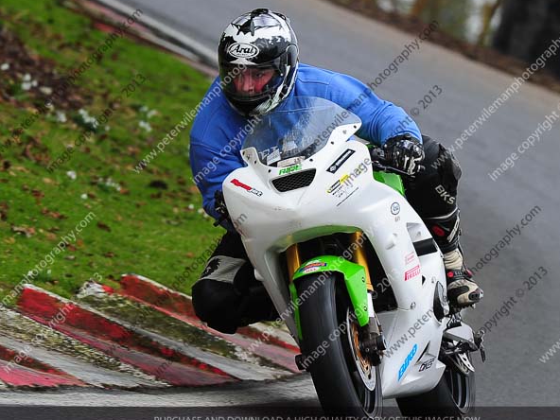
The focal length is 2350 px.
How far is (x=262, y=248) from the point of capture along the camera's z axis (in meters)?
10.1

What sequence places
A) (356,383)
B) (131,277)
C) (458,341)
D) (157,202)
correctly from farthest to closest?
(157,202), (131,277), (458,341), (356,383)

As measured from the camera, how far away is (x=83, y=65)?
23.3m

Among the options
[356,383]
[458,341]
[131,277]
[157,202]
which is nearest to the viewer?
[356,383]

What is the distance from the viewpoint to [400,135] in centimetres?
1083

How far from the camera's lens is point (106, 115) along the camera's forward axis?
21.2 metres

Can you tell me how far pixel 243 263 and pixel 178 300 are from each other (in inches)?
121

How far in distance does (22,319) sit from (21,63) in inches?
394

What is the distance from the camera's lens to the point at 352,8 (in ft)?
127

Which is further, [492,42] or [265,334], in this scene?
[492,42]

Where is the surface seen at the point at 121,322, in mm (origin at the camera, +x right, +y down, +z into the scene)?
(-886, 627, 13147)

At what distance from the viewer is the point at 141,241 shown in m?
16.5

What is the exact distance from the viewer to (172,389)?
11328 mm

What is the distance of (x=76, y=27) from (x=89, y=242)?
10346mm

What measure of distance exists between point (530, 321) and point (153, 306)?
166 inches

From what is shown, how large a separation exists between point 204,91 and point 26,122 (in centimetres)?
581

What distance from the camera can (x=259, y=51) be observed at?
1037 cm

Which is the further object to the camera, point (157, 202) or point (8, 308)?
point (157, 202)

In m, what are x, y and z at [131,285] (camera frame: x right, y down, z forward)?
(-0.91, 0.46, 14.44)

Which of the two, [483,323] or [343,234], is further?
[483,323]

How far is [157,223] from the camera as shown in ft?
57.8

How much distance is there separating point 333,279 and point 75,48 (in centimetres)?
1496

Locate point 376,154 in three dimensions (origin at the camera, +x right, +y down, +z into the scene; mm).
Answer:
(433, -247, 10495)
